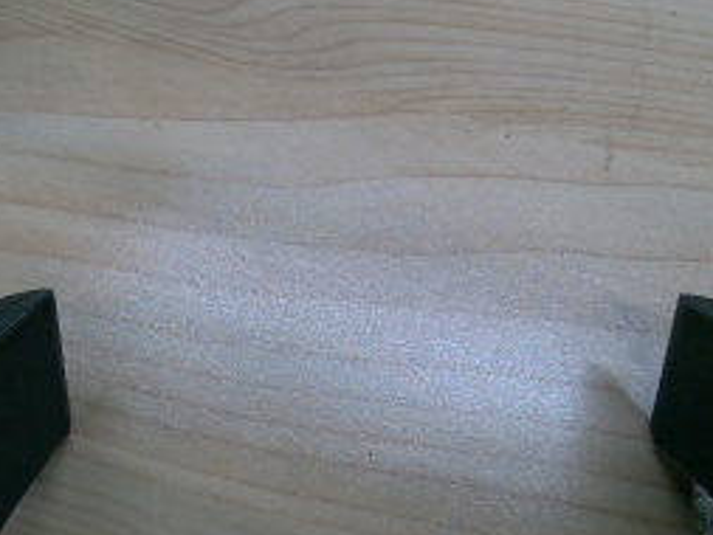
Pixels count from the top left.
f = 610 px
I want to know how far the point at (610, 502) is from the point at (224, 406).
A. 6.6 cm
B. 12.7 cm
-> A
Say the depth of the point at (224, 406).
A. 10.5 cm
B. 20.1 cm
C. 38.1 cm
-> A
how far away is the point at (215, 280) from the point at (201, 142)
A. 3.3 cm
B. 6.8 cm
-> A
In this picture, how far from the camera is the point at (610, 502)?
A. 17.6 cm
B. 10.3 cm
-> B
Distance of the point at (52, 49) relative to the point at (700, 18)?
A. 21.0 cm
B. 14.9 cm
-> B
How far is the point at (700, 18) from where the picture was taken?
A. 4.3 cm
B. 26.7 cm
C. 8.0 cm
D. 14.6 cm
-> D
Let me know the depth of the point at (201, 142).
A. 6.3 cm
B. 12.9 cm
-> B
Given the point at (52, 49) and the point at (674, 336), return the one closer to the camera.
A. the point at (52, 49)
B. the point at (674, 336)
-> B
